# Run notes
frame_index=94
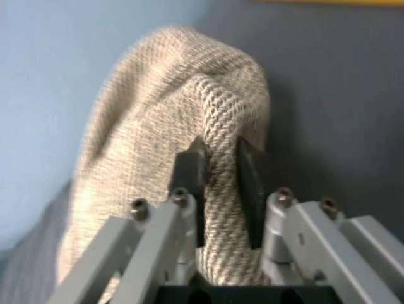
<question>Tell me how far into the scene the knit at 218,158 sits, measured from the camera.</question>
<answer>roughly 5.4 inches</answer>
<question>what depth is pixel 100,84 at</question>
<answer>roughly 19.9 inches</answer>
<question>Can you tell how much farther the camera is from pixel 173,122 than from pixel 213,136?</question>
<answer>roughly 1.0 inches</answer>
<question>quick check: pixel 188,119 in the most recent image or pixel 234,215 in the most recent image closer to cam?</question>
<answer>pixel 234,215 in the most recent image</answer>
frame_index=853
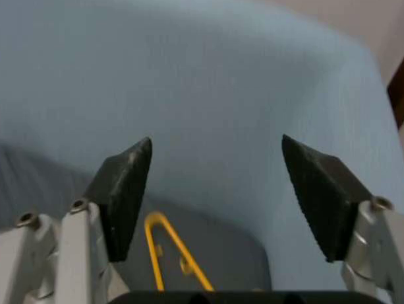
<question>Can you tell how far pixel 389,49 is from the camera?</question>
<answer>roughly 18.5 inches</answer>
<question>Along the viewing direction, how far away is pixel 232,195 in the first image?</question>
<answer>roughly 5.2 inches</answer>
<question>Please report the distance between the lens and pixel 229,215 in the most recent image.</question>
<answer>roughly 20.8 inches</answer>
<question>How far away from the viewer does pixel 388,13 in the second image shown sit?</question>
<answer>roughly 17.8 inches</answer>
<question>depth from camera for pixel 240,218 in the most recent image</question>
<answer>roughly 20.6 inches</answer>
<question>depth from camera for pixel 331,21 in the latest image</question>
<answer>roughly 19.0 inches</answer>
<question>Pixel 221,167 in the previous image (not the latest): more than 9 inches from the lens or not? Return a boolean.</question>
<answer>false</answer>
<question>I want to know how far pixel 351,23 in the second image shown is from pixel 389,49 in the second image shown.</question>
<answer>roughly 3.6 inches</answer>
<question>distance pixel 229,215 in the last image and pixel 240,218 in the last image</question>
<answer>roughly 1.0 inches</answer>
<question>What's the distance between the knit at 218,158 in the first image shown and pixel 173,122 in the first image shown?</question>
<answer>roughly 1.9 inches</answer>
